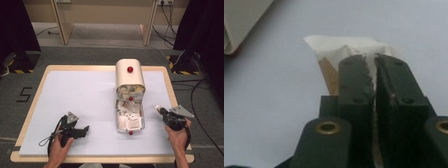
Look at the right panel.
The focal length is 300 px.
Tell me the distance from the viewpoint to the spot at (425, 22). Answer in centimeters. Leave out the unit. 22.7
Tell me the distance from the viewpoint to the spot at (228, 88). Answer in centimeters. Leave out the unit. 18.6
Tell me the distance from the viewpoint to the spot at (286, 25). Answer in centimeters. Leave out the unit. 22.2
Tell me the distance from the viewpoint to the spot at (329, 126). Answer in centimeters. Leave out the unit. 7.3
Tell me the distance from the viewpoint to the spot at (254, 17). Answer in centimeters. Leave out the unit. 19.1
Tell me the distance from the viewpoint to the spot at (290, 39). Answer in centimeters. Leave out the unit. 21.3
